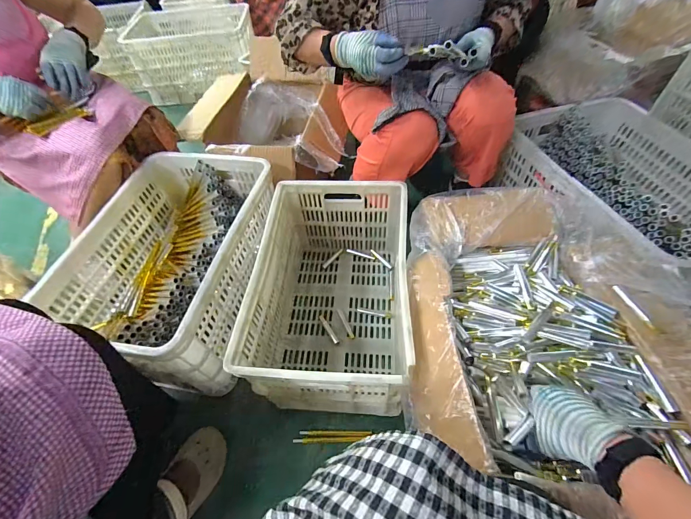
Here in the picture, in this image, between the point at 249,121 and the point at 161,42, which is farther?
the point at 161,42

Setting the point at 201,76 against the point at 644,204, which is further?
the point at 201,76

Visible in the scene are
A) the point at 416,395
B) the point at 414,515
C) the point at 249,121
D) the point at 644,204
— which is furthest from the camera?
the point at 249,121

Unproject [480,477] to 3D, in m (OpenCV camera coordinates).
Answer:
(0.126, 0.205, 0.308)

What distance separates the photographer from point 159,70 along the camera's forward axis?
1.40 meters

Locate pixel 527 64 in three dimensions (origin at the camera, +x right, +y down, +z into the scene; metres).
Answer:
(0.634, -0.680, 1.145)

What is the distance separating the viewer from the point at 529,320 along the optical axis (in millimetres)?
535

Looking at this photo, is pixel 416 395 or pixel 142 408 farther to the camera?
pixel 142 408

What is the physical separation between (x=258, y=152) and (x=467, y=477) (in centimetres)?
81.3

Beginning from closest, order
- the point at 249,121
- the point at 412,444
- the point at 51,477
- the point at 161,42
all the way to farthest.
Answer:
the point at 412,444 < the point at 51,477 < the point at 249,121 < the point at 161,42

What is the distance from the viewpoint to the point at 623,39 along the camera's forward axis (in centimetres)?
110.9

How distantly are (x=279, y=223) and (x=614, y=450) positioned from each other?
0.67 meters

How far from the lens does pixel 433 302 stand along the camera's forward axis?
0.56 metres

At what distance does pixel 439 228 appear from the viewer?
0.63 metres

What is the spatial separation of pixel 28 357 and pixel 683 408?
831mm

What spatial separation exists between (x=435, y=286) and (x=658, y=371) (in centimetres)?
32.9

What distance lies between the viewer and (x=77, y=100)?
826mm

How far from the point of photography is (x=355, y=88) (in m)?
0.86

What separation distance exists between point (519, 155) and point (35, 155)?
46.01 inches

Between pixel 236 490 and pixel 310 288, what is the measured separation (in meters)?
0.47

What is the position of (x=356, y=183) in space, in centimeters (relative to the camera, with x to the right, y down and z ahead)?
(2.6, -18.3, 79.1)

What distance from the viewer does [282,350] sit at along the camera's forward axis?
794 mm

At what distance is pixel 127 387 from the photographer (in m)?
0.63
